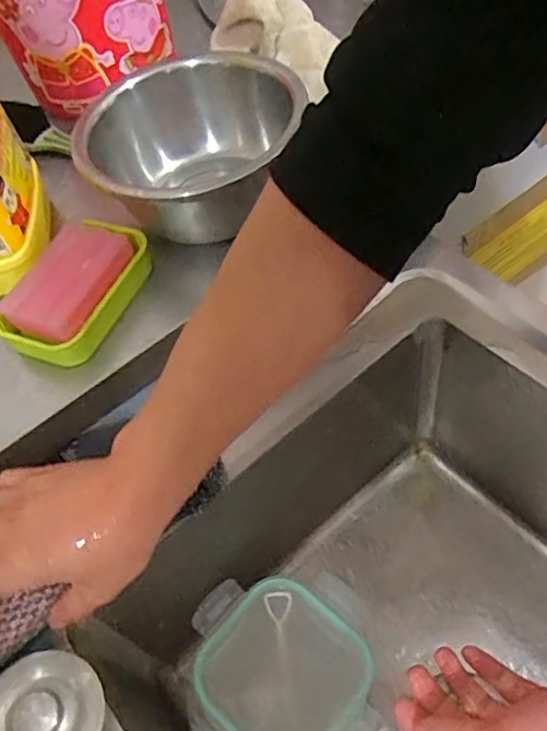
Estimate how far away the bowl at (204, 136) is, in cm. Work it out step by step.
Opposite edges: (71, 132), (295, 132)
True size ≈ 19.3 cm
Apparent size = 295 − 71 = 224 px
Focal length ≈ 620 px
Distance = focal length × true size / apparent size = 620 × 19.3 / 224 = 53.4 cm
